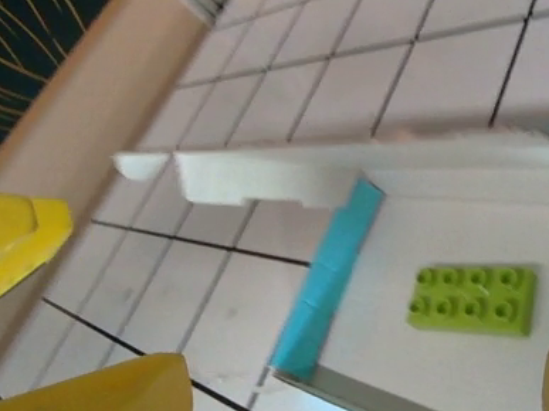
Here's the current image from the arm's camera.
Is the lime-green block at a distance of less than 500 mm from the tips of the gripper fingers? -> yes
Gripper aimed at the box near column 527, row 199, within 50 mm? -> no
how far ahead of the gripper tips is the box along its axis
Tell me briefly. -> About 194 mm.
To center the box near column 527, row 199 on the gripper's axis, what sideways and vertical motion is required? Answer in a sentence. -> The gripper should go 91 mm to the right and 74 mm down.
